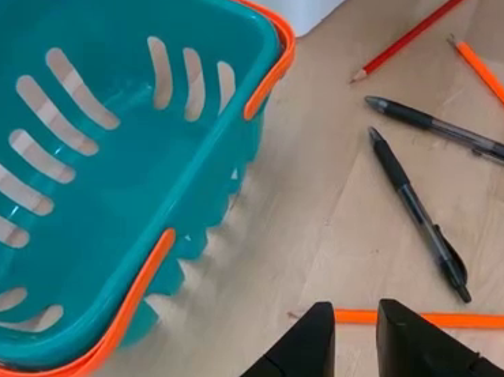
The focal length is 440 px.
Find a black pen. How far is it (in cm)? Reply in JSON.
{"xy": [447, 257], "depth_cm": 28.3}
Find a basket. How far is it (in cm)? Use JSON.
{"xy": [45, 166], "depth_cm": 29.7}
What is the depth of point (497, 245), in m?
0.294
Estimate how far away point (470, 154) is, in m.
0.322
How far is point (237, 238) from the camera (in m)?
0.292
